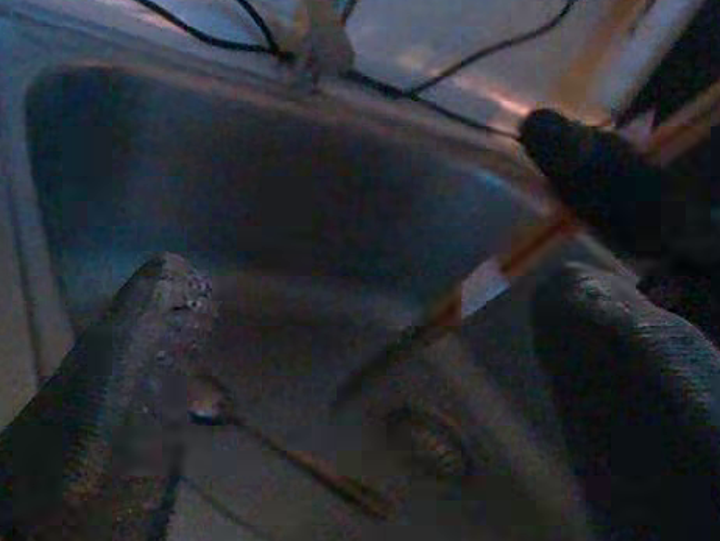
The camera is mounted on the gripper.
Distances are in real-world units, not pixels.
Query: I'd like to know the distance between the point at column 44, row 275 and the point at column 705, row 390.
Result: Approximately 19.1 cm.
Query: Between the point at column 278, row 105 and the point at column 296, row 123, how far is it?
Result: roughly 2.2 cm
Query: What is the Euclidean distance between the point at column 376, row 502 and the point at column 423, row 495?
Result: Close to 4.6 cm.
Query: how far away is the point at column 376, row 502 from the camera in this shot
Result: Around 45.3 cm.
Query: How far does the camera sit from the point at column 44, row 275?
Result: The point at column 44, row 275 sits about 19.9 cm away.
